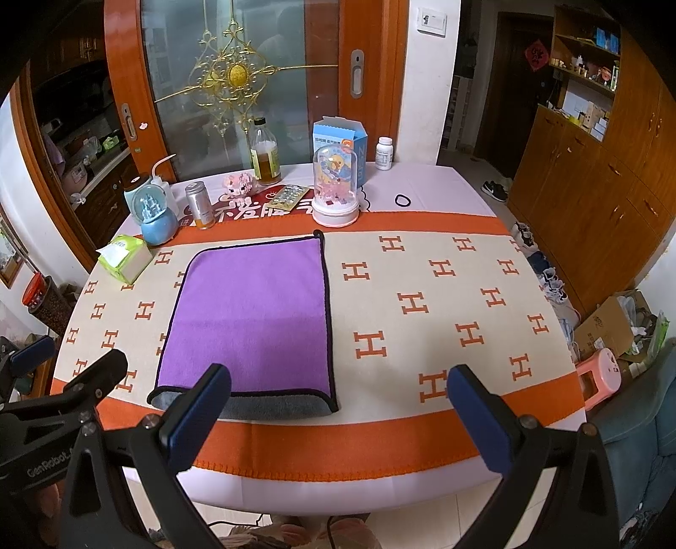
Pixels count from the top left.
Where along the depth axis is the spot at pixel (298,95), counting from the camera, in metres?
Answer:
Around 0.623m.
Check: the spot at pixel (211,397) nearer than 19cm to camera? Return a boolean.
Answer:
true
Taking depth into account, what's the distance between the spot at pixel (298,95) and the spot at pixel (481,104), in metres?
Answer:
Around 3.033m, point to point.
